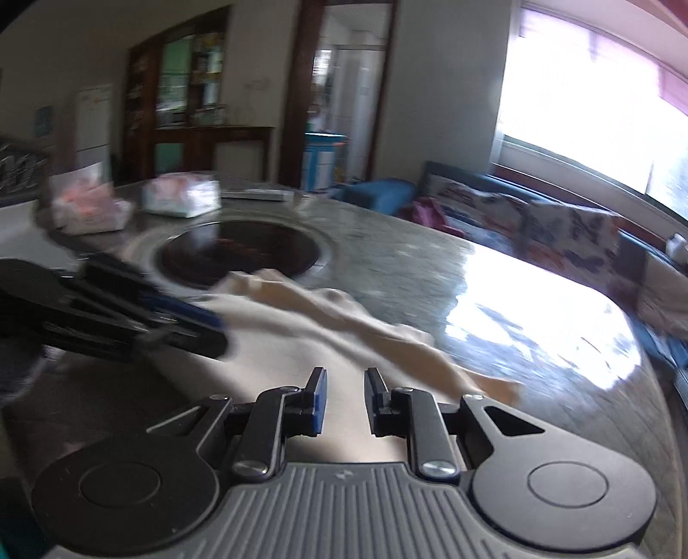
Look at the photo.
How far away from the viewer does the point at column 571, row 188 sit? Round it. Use a full sentence.
The photo places the point at column 571, row 188 at a depth of 6 feet.
What's the distance from my viewpoint to the point at column 507, row 231? Round it. Use a full sentence.
Relative to the camera, the point at column 507, row 231 sits at a depth of 5 feet.
How far does the camera sit from the point at column 297, row 147? Round it. Use a full sentence.
The photo places the point at column 297, row 147 at a depth of 8 feet.
Of the cloth seen at column 301, row 336 and the point at column 276, row 51, which one is farther from the camera? Use a full sentence.
Between the point at column 276, row 51 and the cloth seen at column 301, row 336, the more distant from the lens is the point at column 276, row 51.
What depth would a depth sensor at the camera report for the point at column 372, row 177? Round it. Use a full sentence.
The point at column 372, row 177 lies at roughly 7 feet from the camera.
Estimate the camera's range to the point at column 473, row 102. Round it. Use a full sentence.
The point at column 473, row 102 is at a depth of 5 feet.
Judge whether the point at column 320, row 232 lies more than 4 feet away from the camera. Write 1 for yes and 0 for no.
0
